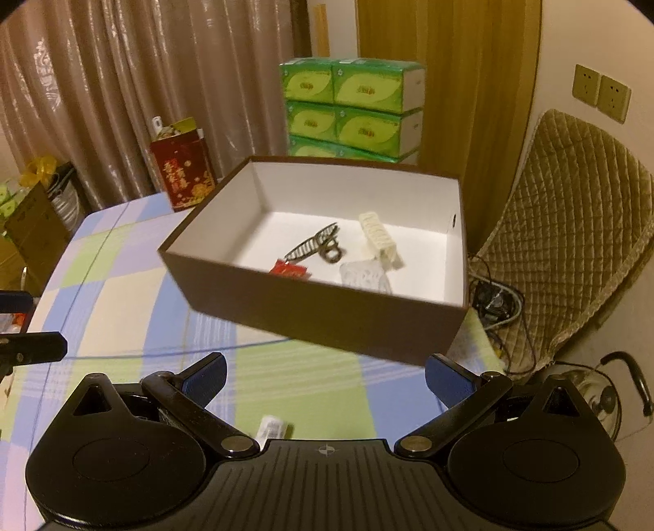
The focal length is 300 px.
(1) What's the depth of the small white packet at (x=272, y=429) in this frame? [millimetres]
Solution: 273 millimetres
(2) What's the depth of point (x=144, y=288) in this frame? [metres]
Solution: 0.451 metres
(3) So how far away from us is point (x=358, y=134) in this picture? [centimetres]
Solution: 50.0 centimetres
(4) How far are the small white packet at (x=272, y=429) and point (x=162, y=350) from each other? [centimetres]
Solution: 20.5 centimetres
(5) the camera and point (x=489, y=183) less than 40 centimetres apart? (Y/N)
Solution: N
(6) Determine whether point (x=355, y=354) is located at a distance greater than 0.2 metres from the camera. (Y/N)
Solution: Y
